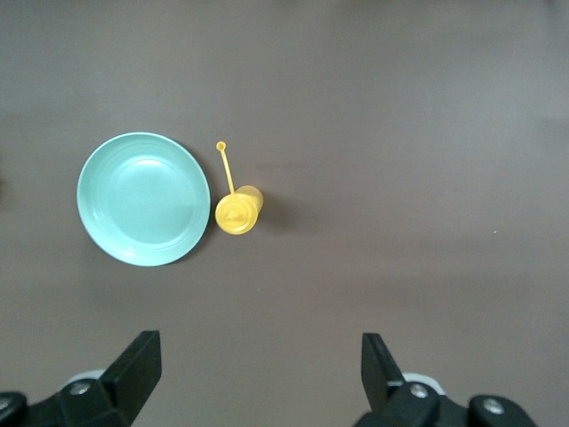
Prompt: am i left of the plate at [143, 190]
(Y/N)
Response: N

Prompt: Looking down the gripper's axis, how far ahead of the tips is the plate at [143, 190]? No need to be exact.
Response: Around 15 in

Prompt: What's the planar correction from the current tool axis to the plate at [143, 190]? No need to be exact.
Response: Left by 8 in and up by 2 in

